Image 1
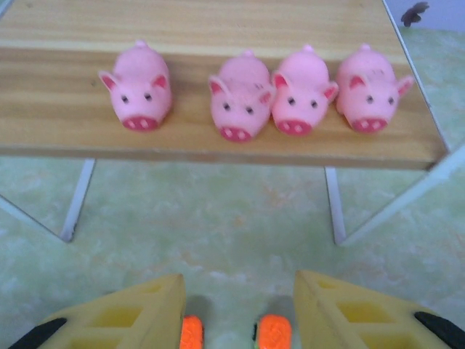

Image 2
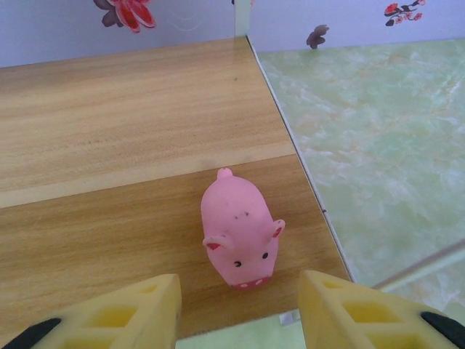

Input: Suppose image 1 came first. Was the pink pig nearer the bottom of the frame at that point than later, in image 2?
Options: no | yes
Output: no
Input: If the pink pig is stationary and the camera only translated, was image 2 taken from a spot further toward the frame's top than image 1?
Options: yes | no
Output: yes
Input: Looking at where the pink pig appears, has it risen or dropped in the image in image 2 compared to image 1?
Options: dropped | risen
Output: dropped
